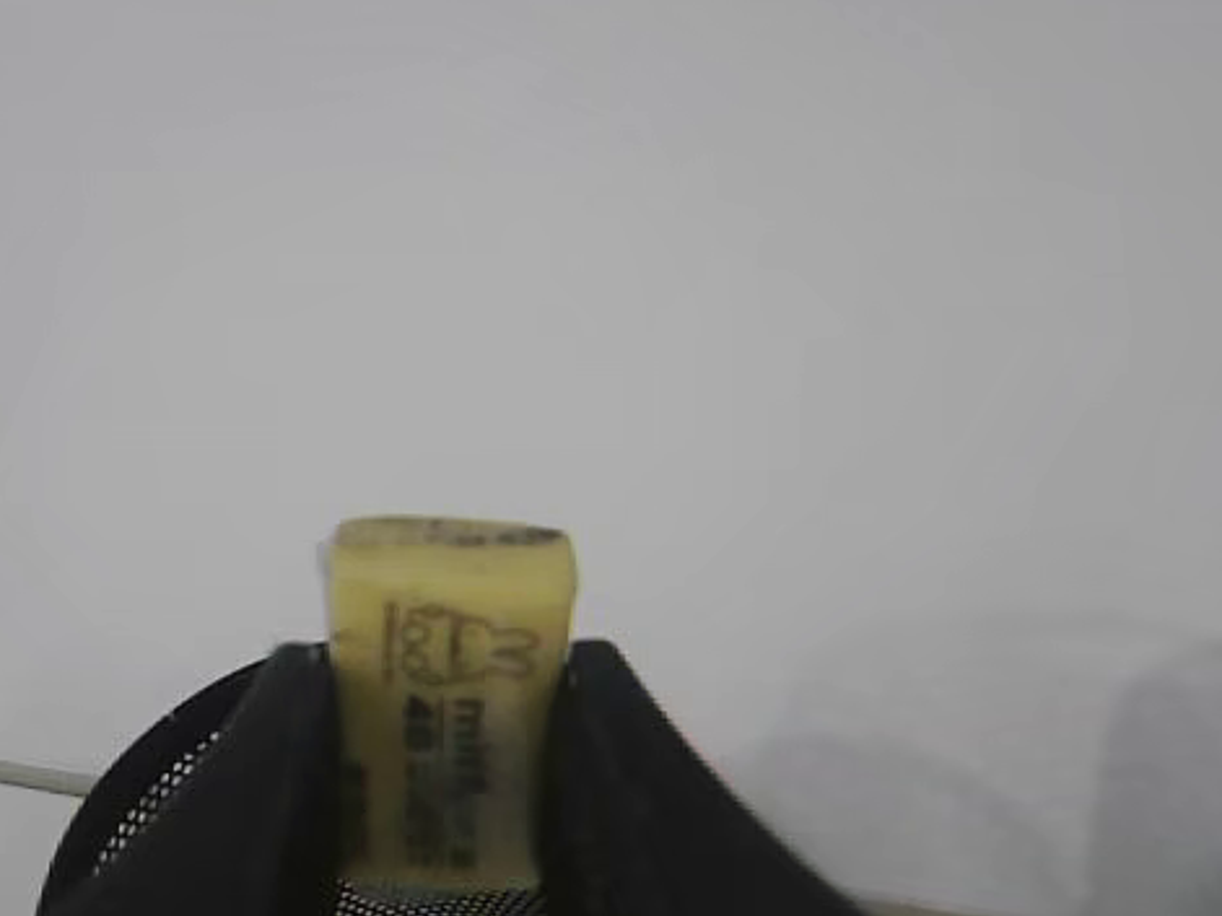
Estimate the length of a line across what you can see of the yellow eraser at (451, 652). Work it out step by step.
Real size ~ 3.4 cm
Edge pixels: (451, 520), (451, 893)
Size in the image = 893 - 520 = 373 px
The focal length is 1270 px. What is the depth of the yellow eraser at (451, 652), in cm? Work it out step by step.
Distance from the camera = focal length * real size / size in the image = 1270 * 3.4 / 373 = 11.6 cm
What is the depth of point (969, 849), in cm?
26.9
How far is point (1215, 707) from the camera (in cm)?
28.3
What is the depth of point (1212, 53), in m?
0.504
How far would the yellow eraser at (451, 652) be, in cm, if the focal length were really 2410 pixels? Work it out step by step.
Distance from the camera = focal length * real size / size in the image = 2410 * 3.4 / 373 = 22.0 cm
